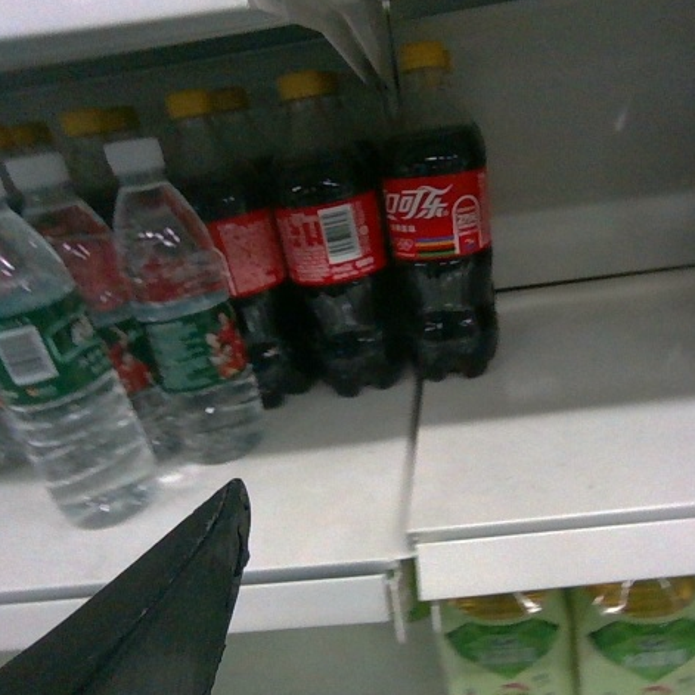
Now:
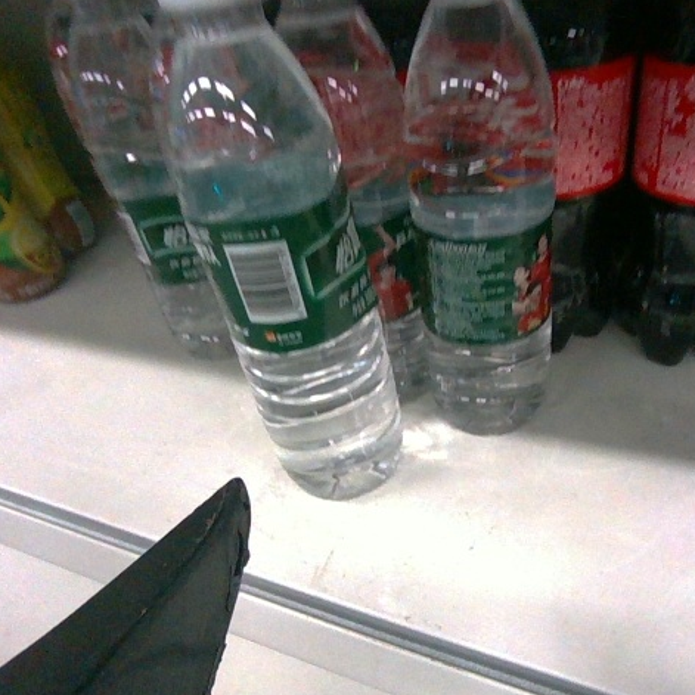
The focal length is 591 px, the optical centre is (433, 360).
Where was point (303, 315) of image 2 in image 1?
[55, 373]
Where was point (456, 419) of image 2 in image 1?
[201, 459]
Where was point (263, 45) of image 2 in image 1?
[9, 221]
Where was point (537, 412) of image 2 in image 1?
[261, 441]
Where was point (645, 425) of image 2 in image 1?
[335, 431]
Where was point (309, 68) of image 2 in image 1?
[47, 237]
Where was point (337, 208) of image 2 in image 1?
[72, 308]
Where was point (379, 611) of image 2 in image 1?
hidden
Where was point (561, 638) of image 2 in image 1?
[267, 550]
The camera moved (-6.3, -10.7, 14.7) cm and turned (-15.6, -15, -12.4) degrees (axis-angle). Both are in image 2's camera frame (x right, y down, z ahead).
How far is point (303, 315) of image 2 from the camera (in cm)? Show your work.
In image 1: (55, 373)
Lens distortion: small
With the camera's turn undone = (55, 373) rotated by (15.6, 15, 12.4) degrees = (255, 157)
Parallax in y = 157 - 315 = -158 px
Pixels from centre = 157 - 360 = -203 px
Depth = (focal length * move down - pixels from centre * move ahead) / parallax = (591 * (-10.7) - (-203) * 14.7) / (-158) = (-6323.7 - (-2984.1)) / (-158) = -3339.6 / (-158) = 21.1 cm
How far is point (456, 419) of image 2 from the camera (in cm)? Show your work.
In image 1: (201, 459)
Lens distortion: small
With the camera's turn undone = (201, 459) rotated by (15.6, 15, 12.4) degrees = (368, 263)
Parallax in y = 263 - 419 = -156 px
Pixels from centre = 263 - 360 = -97 px
Depth = (focal length * move down - pixels from centre * move ahead) / parallax = (591 * (-10.7) - (-97) * 14.7) / (-156) = (-6323.7 - (-1425.9)) / (-156) = -4897.8 / (-156) = 31.4 cm
